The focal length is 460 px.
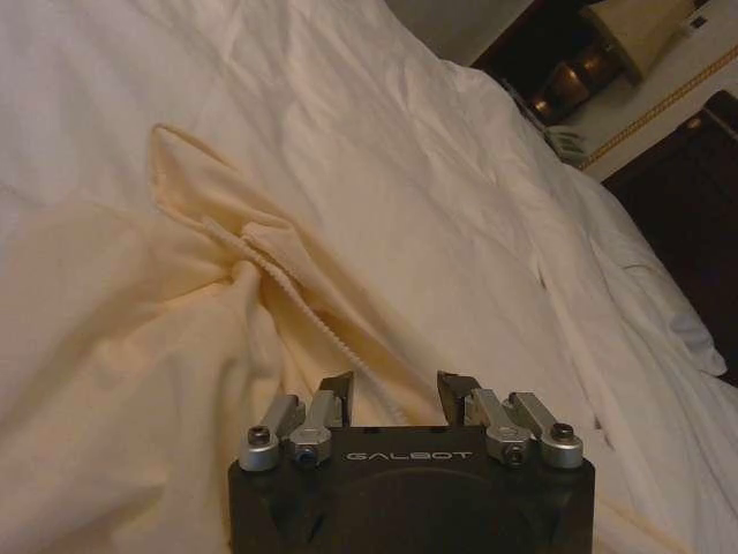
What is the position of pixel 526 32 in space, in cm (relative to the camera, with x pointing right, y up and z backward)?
(108.5, 173.0, -310.3)

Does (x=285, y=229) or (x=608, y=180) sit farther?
(x=608, y=180)

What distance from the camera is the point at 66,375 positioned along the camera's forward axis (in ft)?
0.55

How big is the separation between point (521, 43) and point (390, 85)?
2824 millimetres

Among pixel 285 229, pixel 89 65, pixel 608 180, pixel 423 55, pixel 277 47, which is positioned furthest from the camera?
pixel 608 180

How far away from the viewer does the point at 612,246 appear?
1466 mm

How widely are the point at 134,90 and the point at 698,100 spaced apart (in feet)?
7.52

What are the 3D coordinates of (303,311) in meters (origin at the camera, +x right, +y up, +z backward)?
(-0.034, -0.014, -0.235)

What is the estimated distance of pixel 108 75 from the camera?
33.7 cm

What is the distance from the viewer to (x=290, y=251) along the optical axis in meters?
0.23

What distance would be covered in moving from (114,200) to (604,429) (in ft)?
2.04

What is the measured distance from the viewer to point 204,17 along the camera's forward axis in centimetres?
49.0

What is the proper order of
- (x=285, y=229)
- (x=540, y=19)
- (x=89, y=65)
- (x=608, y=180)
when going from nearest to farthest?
(x=285, y=229), (x=89, y=65), (x=608, y=180), (x=540, y=19)

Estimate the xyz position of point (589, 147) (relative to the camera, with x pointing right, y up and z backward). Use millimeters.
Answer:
(1101, 681, -2248)

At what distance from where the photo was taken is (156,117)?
351 millimetres

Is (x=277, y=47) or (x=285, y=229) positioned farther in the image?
(x=277, y=47)

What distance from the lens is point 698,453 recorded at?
65.4 centimetres

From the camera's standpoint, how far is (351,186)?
0.52 metres

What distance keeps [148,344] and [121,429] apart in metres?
0.04

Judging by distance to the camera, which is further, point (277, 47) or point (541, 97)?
point (541, 97)

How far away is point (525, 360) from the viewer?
0.57 metres

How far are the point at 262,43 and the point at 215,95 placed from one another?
19.6 cm

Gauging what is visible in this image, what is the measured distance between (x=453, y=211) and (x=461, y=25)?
10.157 ft
